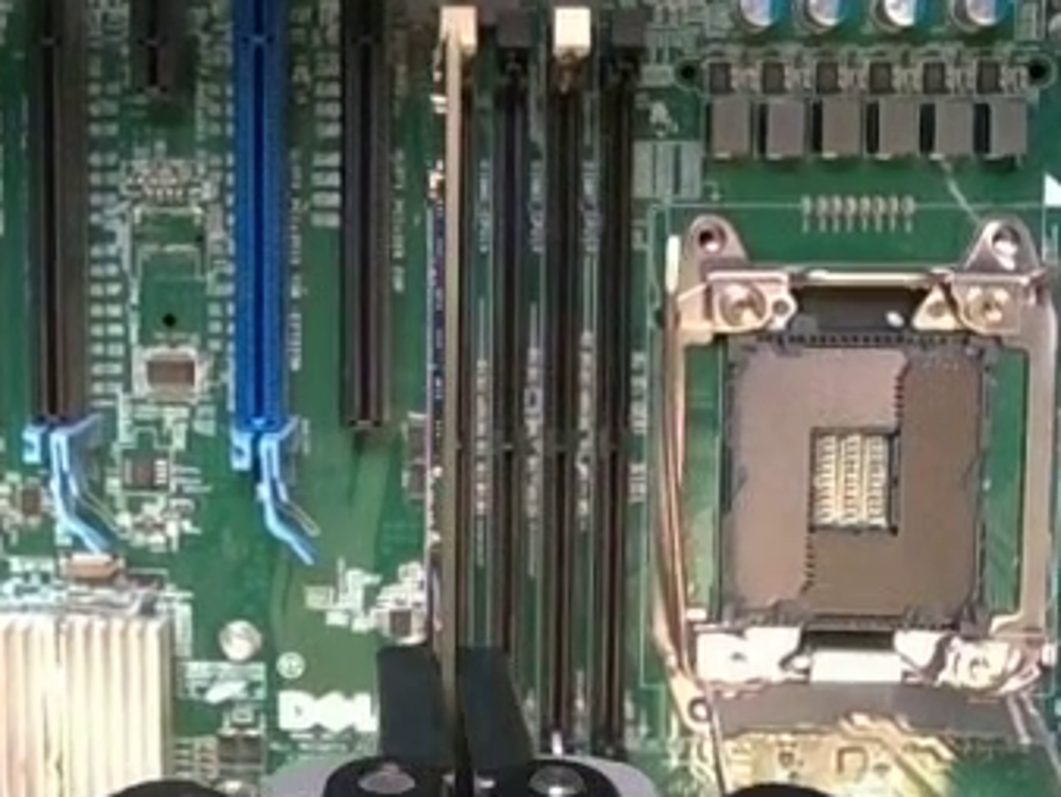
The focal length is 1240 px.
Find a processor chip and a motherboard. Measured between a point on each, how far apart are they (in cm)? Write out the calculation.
Processor chip: pixel (849, 531), depth: about 24.3 cm
Motherboard: pixel (494, 186), depth: about 24.4 cm
Gap in the image plane: about 9.8 cm
Depth gap = 24.4 - 24.3 = 0.1 cm
Straight-line distance = sqrt(gap in the image plane^2 + depth gap^2) = sqrt(9.8^2 + 0.1^2) = 9.8 cm
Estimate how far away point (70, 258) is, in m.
0.250
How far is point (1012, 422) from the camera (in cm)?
24.0
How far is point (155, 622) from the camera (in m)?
0.249
